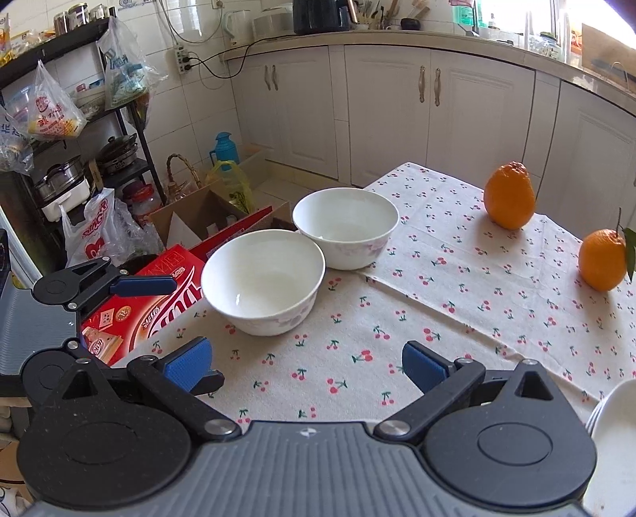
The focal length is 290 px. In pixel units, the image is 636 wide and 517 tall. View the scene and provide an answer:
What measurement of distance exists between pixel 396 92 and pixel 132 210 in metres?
1.277

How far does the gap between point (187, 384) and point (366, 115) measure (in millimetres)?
1263

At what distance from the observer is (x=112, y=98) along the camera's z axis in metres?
0.815

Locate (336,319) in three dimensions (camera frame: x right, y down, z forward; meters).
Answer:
(0.027, 0.045, 0.279)

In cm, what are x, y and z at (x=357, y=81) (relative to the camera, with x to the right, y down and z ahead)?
(20.4, -78.7, 102.4)

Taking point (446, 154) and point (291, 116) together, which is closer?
point (446, 154)

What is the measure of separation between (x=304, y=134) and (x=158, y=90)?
0.866 meters

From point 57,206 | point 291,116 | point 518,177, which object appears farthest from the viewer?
point 291,116

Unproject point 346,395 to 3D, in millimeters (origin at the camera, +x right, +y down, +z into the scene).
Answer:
(31, 98, 223)

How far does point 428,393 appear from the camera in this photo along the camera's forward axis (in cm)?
7.0

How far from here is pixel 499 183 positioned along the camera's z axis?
0.323 metres

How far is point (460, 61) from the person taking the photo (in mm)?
697

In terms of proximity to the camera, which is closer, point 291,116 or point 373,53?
point 373,53

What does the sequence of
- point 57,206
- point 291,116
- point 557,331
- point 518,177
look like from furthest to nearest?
point 291,116, point 57,206, point 518,177, point 557,331

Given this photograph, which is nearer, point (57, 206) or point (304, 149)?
point (57, 206)

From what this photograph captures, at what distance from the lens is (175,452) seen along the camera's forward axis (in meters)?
0.045

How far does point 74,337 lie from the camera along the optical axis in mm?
140

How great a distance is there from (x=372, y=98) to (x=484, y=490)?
126.7cm

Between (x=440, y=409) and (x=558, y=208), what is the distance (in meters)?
1.105

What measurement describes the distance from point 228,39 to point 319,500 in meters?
1.948

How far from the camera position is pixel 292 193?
5.308ft

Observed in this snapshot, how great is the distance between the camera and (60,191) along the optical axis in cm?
82.9

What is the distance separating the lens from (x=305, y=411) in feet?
0.704
